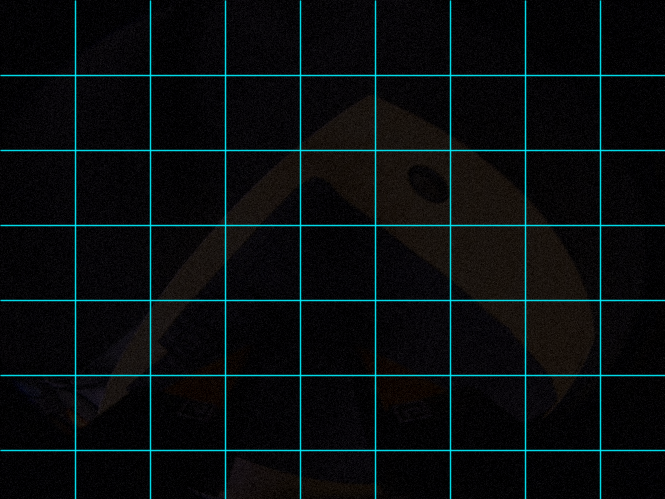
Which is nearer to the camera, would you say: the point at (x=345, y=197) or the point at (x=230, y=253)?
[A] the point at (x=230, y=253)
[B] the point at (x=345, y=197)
A
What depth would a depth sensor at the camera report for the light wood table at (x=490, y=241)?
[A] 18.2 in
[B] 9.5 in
B
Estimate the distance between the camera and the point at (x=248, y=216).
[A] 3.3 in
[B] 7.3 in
B
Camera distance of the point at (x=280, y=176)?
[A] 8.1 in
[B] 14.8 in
A
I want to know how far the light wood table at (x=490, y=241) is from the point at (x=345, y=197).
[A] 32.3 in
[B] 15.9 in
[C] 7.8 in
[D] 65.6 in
C
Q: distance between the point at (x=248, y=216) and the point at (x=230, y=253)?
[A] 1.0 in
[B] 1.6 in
B
